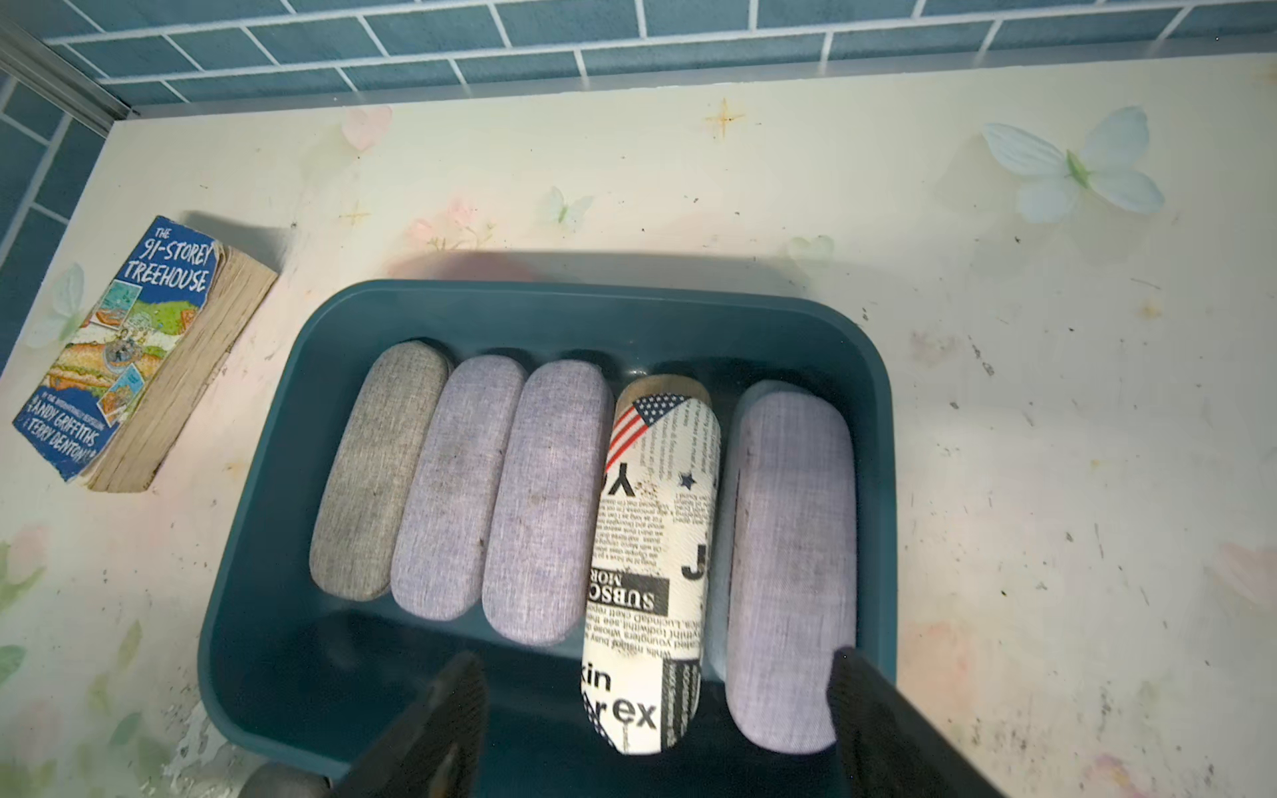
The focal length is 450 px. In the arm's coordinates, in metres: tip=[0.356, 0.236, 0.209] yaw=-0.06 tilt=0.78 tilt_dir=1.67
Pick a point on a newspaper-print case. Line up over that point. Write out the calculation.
Newspaper-print case: pixel (652, 552)
Spot straight below the gripper: (684, 609)
Offset right in the image: about -0.014 m
Offset up in the image: about 0.024 m
Image right, in the arm's axes = (cos(yaw), sin(yaw)) = (cos(-0.06), sin(-0.06)) = (0.998, -0.060)
Image up, in the arm's axes = (-sin(yaw), cos(yaw)) = (0.060, 0.998)
Move = offset right * image right + offset up * image up = -0.014 * (0.998, -0.060) + 0.024 * (0.060, 0.998) = (-0.013, 0.025) m
Goal = tip + move = (0.356, 0.236) + (-0.013, 0.025) = (0.343, 0.261) m
Length of the move = sqrt((-0.013)^2 + 0.025^2) = 0.028 m
Lined up before moving (within 0.02 m)? 0.028 >= 0.02, so no
